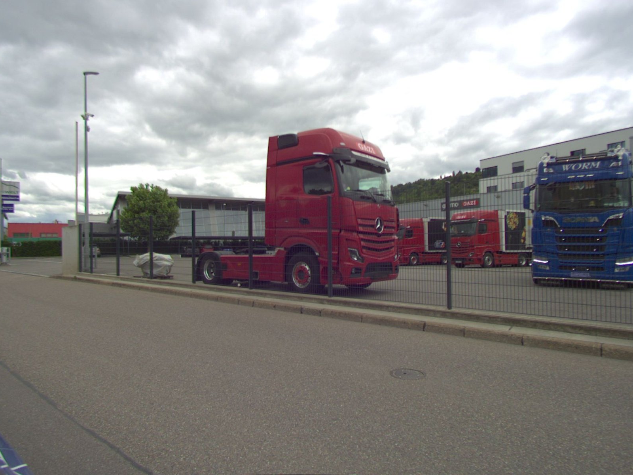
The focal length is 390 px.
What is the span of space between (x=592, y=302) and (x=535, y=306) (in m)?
1.60

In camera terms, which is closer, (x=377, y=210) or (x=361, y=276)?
(x=377, y=210)

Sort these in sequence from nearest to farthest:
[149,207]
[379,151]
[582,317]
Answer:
[582,317] → [379,151] → [149,207]

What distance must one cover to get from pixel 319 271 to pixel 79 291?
8.35 m

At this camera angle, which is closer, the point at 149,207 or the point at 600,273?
the point at 600,273

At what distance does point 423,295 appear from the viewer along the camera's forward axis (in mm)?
9214

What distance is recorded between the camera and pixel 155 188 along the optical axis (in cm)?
4971

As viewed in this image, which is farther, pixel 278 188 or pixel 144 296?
pixel 144 296

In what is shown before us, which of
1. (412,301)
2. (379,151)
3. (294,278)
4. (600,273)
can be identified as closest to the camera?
(412,301)

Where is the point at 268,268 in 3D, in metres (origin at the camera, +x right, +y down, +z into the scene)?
(-1.20, 0.77, 9.85)

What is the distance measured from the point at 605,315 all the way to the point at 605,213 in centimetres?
541

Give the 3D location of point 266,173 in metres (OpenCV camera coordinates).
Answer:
(-1.27, -1.59, 9.97)

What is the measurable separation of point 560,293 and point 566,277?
181cm

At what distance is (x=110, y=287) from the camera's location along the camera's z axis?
42.2 ft

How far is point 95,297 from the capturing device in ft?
34.7

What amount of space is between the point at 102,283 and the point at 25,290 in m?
2.31

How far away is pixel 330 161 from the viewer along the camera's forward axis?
8765 millimetres

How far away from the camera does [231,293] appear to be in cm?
993

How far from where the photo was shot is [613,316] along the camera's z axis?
6.42 metres

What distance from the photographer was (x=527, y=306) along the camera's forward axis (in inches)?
297

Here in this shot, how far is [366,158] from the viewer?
933 cm

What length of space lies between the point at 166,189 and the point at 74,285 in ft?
128

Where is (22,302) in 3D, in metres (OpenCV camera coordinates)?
(-7.80, 1.67, 10.14)
